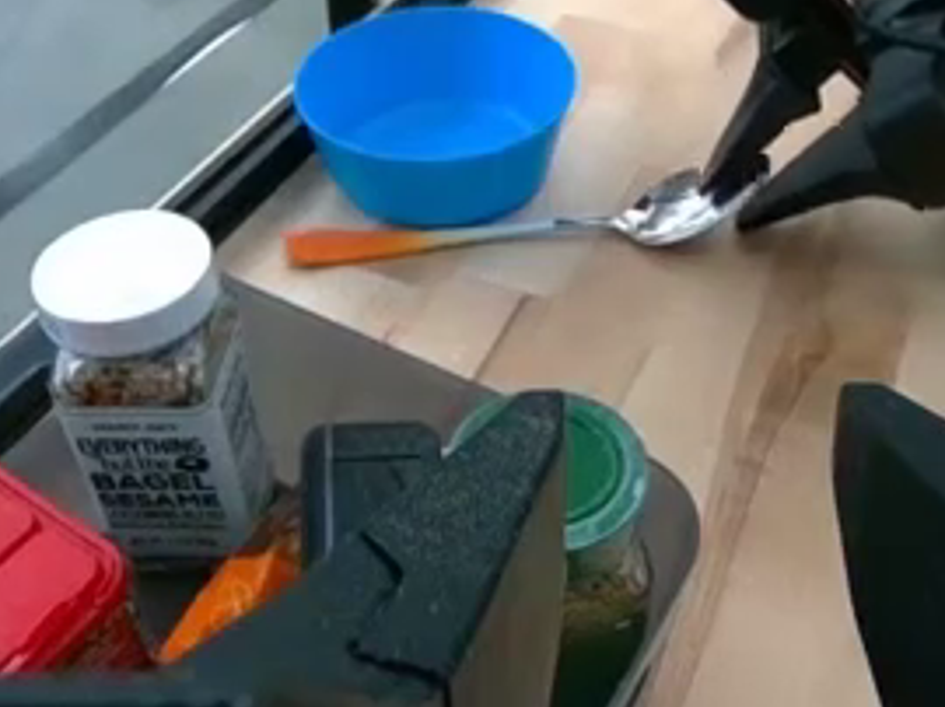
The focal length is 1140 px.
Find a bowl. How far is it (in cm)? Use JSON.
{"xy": [439, 106], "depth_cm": 52.9}
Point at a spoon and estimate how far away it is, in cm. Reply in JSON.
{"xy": [677, 218], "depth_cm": 47.4}
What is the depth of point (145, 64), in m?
2.240
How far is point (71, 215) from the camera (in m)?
1.887
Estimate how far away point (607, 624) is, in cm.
24.7
